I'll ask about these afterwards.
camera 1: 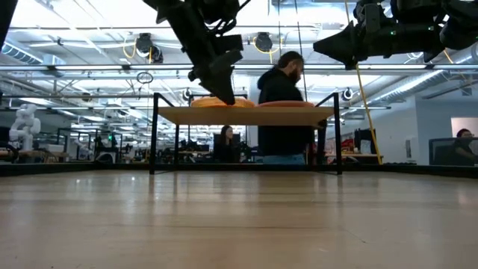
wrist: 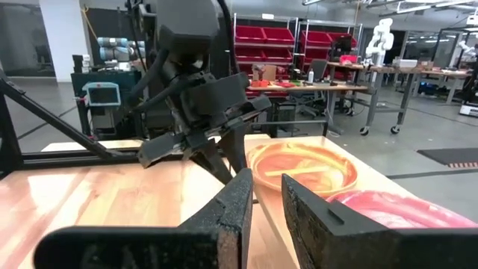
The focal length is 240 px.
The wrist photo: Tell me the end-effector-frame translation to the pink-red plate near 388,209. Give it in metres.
0.152 m to the right, 0.111 m down and 0.122 m forward
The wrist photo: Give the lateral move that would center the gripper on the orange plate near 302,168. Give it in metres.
0.082 m to the right
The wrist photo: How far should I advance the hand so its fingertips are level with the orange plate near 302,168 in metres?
0.223 m
